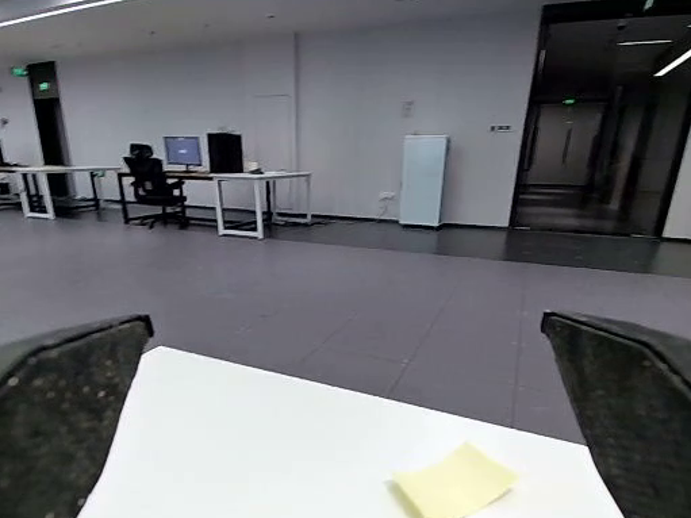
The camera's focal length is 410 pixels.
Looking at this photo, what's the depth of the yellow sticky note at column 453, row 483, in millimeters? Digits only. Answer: 304
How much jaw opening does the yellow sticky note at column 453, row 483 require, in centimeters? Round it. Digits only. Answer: 5
